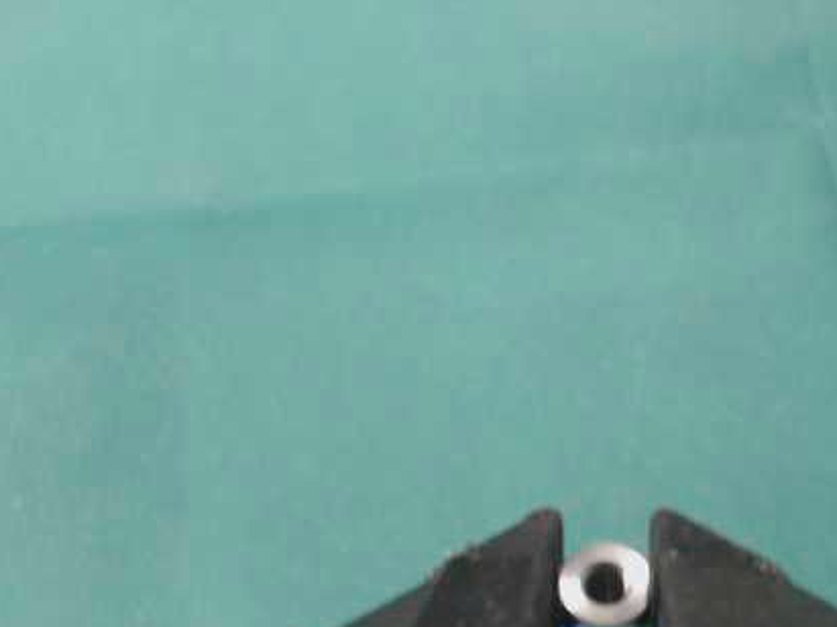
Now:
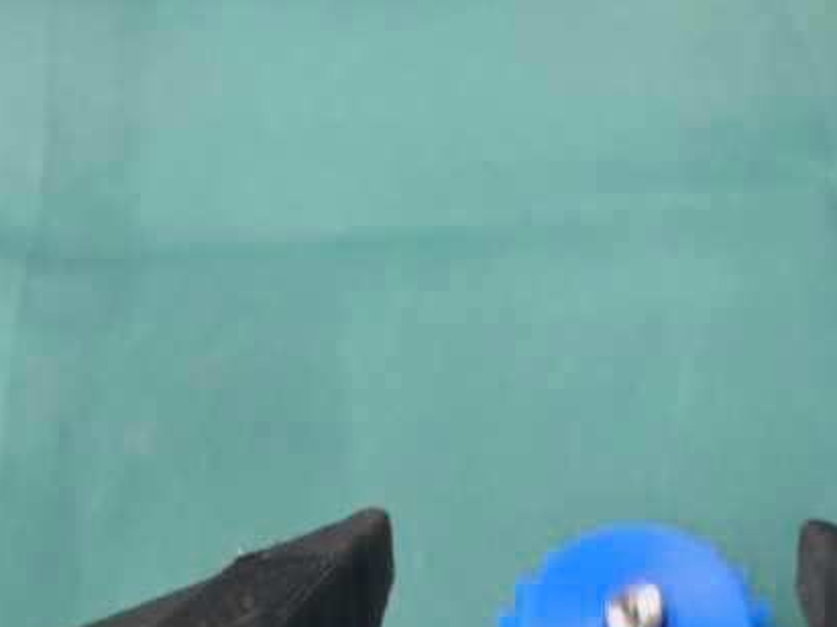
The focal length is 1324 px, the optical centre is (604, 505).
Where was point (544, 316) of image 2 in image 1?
[465, 301]
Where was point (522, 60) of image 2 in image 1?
out of view
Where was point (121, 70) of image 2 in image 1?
out of view
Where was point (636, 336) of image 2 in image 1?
[579, 325]
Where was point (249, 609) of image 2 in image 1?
on the gripper
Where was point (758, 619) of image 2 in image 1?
out of view
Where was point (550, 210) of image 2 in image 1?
[473, 169]
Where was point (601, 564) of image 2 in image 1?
out of view
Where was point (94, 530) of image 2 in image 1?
out of view
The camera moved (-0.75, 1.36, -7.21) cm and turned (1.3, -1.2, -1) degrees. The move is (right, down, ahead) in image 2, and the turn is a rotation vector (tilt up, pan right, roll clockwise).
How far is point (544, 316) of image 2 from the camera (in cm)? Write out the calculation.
Same point in image 1: (465, 301)
Lens distortion: small
Corrected for the turn = (465, 301) rotated by (-1.3, 1.2, 1) degrees = (497, 330)
Disparity in x = 497 - 544 = -47 px
Pixels from centre = 497 - 604 = -107 px
Depth = (focal length × move right - pixels from centre × move ahead) / disparity = (1324 × (-0.75) - (-107) × (-7.21)) / (-47) = (-993 - 771.47) / (-47) = -1764.47 / (-47) = 37.5 cm
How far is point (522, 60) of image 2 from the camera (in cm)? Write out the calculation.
Same point in image 1: out of view, so can't triangulate
Depth by eye ≈ 42.9 cm
